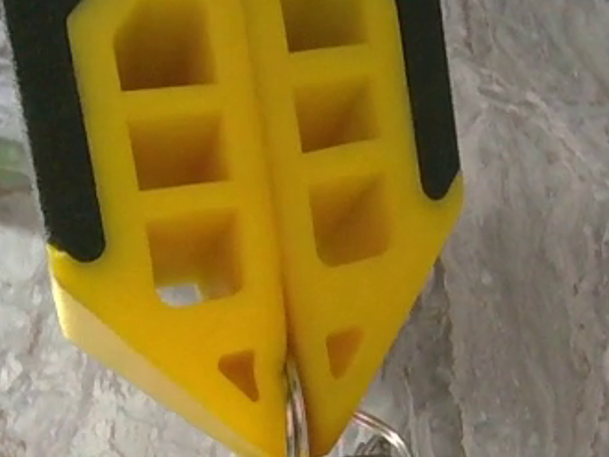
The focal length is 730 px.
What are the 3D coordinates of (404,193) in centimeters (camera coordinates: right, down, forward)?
(1.2, -0.4, 8.9)

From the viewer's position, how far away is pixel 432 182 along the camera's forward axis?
0.297 ft

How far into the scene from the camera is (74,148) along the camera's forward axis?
0.076m

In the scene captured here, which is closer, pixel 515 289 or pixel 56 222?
pixel 56 222

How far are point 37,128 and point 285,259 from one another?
0.031 meters

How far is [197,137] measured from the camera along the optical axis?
8.4cm

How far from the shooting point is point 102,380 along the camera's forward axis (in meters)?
0.428

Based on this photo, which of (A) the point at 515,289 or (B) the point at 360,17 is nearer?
(B) the point at 360,17

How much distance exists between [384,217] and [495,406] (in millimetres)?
450

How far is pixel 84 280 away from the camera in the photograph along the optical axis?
0.250 feet

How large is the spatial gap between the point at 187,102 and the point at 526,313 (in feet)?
1.701

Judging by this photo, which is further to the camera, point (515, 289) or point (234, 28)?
point (515, 289)

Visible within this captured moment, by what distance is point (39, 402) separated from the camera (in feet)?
1.347

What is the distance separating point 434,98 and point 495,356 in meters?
0.467

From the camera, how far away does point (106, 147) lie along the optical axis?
7.7 cm

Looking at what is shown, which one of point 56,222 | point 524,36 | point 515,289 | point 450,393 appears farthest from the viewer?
point 524,36

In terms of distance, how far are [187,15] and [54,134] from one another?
2.0 cm

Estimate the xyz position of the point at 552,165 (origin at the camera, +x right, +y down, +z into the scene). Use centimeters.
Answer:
(22.4, -5.7, 66.1)

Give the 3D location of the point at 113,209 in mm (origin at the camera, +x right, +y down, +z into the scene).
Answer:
(-21, -2, 77)

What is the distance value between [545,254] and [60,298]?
1.854 feet

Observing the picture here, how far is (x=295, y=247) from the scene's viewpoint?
0.084 m

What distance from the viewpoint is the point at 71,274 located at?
0.076m

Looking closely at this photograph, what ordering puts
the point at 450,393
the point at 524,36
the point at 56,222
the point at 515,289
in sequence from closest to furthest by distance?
the point at 56,222
the point at 450,393
the point at 515,289
the point at 524,36
